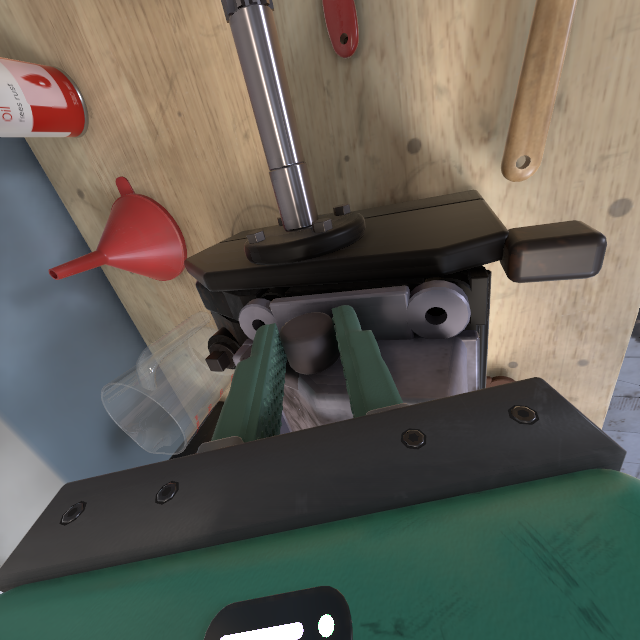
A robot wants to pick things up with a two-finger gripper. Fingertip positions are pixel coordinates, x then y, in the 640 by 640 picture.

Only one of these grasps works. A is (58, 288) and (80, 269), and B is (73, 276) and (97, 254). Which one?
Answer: B

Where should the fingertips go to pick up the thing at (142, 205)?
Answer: [[75, 226], [100, 299]]

